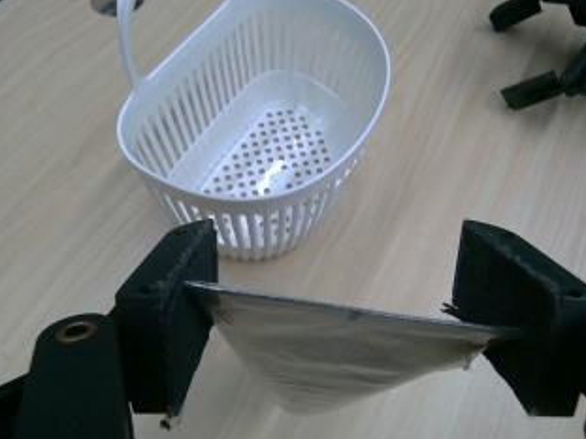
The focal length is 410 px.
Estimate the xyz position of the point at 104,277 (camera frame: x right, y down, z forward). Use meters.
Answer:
(-0.124, 0.038, 0.271)

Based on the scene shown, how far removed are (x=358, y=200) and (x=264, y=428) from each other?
0.17m

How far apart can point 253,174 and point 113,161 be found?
0.11 meters

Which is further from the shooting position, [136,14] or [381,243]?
[136,14]

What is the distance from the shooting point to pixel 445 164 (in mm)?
322

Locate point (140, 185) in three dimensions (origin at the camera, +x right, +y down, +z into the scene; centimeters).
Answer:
(-11.2, -2.5, 30.2)

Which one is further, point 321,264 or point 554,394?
point 321,264

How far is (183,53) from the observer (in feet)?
0.75

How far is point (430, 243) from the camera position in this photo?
0.29 m

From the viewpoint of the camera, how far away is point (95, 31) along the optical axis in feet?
1.21

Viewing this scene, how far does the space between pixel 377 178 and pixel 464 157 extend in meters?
0.08

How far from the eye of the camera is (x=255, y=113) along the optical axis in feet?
1.07

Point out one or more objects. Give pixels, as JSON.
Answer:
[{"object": "pouch", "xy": [345, 358]}]

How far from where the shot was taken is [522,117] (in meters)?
0.34

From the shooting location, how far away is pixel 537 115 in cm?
34.7

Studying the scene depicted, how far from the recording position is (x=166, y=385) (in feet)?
0.23

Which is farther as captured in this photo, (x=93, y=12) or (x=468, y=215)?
(x=93, y=12)

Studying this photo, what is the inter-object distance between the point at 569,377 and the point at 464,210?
252mm
